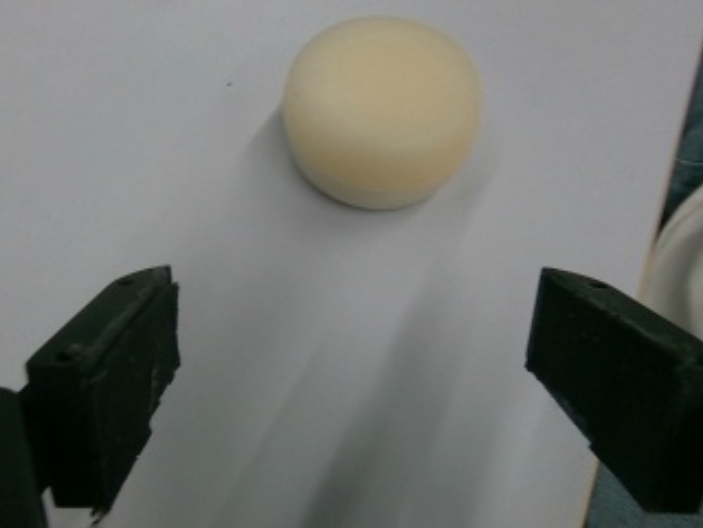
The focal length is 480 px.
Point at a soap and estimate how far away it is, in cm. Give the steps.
Pixel: (383, 108)
Edges: (282, 114), (480, 114)
Size in the image = 480 - 282 = 198 px
Physical size ≈ 6.4 cm
Distance = focal length * physical size / size in the image = 480 * 6.4 / 198 = 15.5 cm
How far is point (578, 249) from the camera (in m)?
0.167
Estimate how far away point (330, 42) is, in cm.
15.9
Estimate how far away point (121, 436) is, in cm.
7.0
